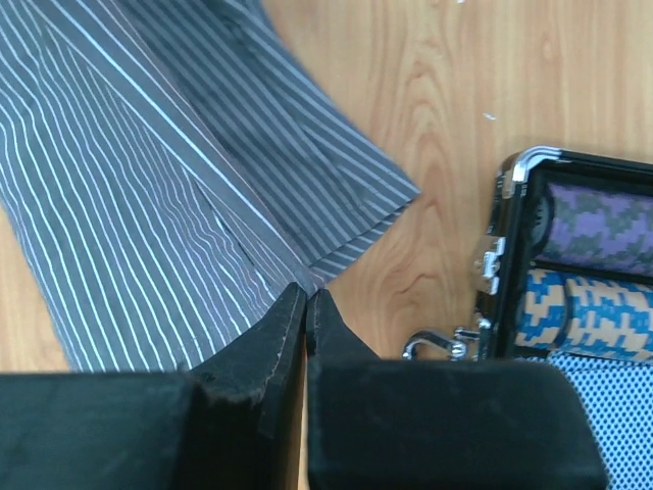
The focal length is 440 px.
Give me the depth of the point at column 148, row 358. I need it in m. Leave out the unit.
0.243
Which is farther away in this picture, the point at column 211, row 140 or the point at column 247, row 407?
point at column 211, row 140
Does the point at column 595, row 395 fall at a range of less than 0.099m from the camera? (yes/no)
no
